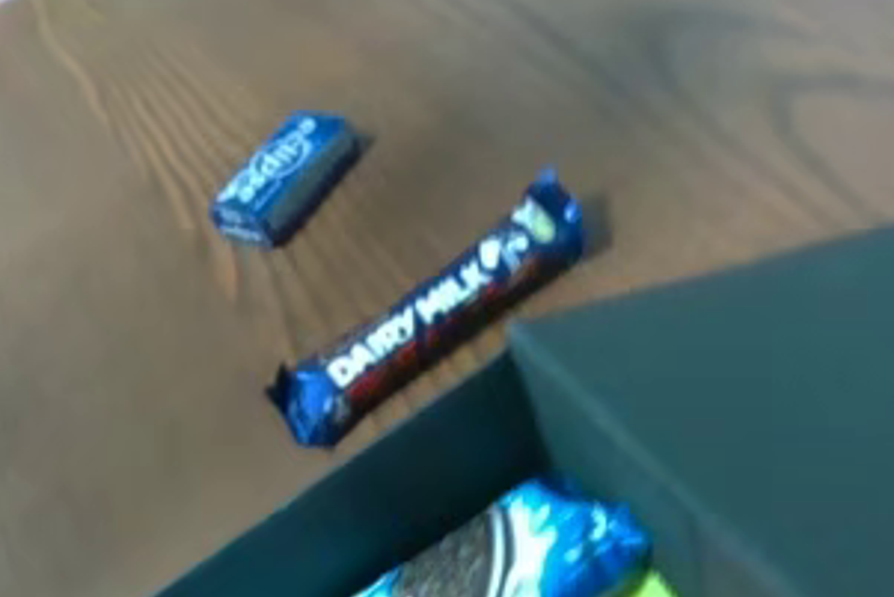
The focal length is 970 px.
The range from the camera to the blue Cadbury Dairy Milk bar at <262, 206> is 46.4 centimeters.
